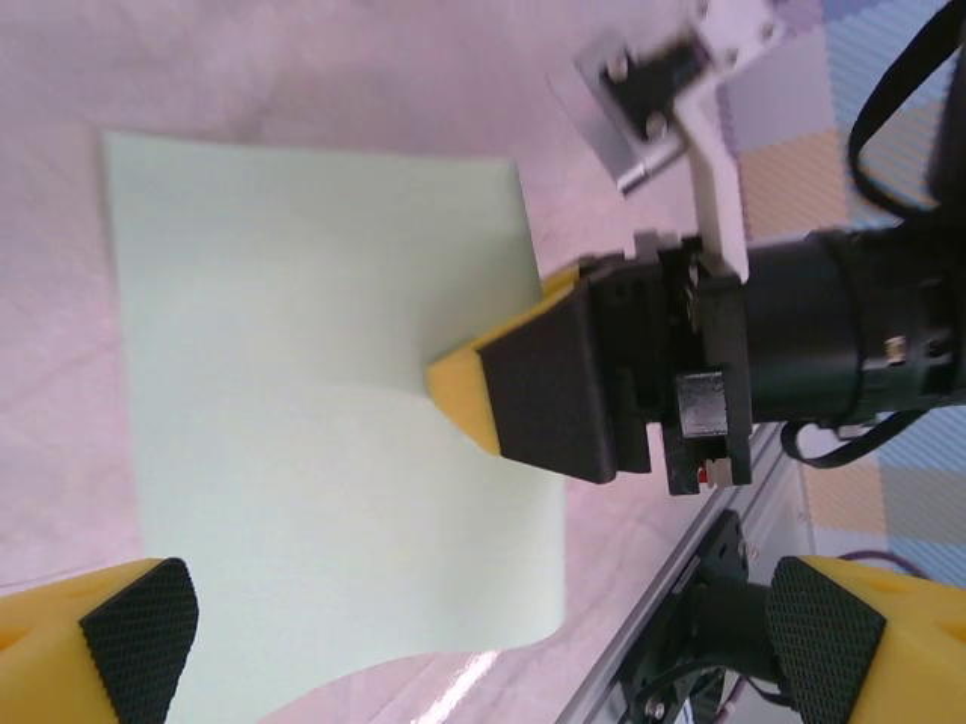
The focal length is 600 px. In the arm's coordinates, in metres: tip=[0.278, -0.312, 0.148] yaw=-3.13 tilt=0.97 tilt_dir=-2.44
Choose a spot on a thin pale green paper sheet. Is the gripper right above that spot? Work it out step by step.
Thin pale green paper sheet: at (350, 536)
Where the gripper would land: (159, 511)
Gap right in the image ≈ 0.069 m
Gap up in the image ≈ -0.016 m
Image right, in the arm's axes = (cos(yaw), sin(yaw)) = (cos(-3.13), sin(-3.13)) = (-1.000, -0.012)
Image up, in the arm's axes = (-sin(yaw), cos(yaw)) = (0.012, -1.000)
Move = gap right × image right + gap up × image up = 0.069 × (-1.000, -0.012) + (-0.016) × (0.012, -1.000) = (-0.069, 0.015) m
Goal = tip + move = (0.278, -0.312) + (-0.069, 0.015) = (0.209, -0.297) m
Distance to move = √((-0.069)² + 0.015²) = 0.071 m
Lined up (within 0.02 m)? 0.071 ≥ 0.02, so no
